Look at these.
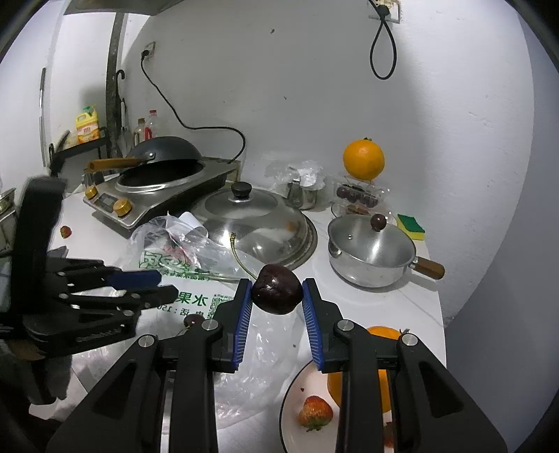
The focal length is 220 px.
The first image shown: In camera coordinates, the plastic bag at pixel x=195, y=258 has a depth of 0.322 m.
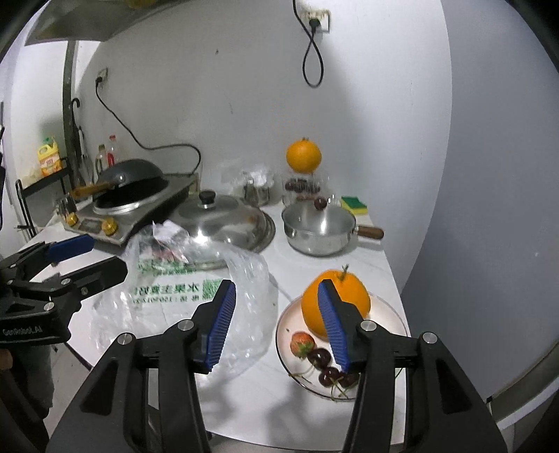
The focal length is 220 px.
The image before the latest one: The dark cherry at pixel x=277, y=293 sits 0.108 m from the camera.
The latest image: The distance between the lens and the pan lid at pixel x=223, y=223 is 0.470 m.
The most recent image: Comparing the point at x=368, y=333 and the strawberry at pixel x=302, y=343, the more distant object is the strawberry at pixel x=302, y=343.
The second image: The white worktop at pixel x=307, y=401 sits 0.195 m from the camera.
